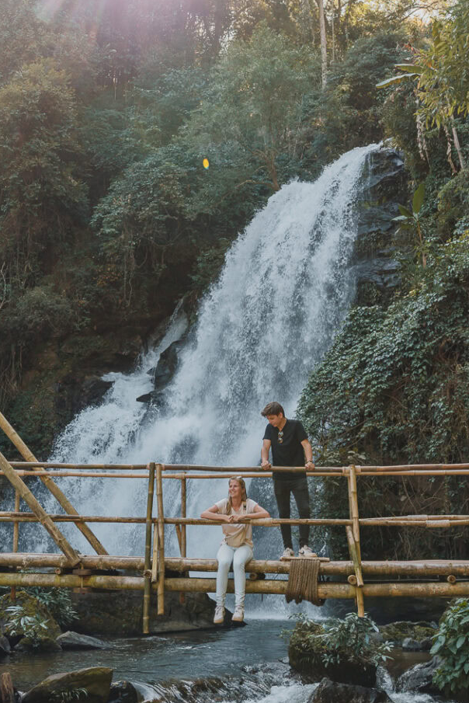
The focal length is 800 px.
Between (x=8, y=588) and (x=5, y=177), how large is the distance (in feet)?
37.1

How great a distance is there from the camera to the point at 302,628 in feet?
29.4

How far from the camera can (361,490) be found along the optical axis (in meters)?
12.0

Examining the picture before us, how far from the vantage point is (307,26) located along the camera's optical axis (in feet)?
91.2

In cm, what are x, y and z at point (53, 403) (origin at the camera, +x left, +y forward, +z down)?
(425, 1877, 122)

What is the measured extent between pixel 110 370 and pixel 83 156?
6.34 m

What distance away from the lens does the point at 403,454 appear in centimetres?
1205

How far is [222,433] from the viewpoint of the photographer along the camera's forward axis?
50.5 ft

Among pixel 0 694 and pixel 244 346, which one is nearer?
pixel 0 694

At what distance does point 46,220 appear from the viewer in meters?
20.6

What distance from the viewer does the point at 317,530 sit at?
40.5ft

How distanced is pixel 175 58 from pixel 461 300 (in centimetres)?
1871

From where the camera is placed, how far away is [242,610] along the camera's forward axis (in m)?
5.98

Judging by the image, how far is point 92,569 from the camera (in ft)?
21.2

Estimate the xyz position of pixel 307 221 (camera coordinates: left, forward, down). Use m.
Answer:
(-1.58, 17.06, -2.79)

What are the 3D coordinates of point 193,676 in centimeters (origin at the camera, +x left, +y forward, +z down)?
(43, 845, 341)

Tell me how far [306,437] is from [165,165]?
14.1 metres

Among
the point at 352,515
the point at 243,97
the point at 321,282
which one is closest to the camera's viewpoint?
the point at 352,515

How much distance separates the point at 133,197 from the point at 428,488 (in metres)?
10.9

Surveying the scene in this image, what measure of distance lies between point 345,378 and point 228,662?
16.4ft

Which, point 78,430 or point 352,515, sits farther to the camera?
point 78,430

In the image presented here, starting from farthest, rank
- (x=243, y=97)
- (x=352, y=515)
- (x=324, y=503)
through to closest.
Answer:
(x=243, y=97), (x=324, y=503), (x=352, y=515)

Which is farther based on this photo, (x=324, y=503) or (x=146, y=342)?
(x=146, y=342)
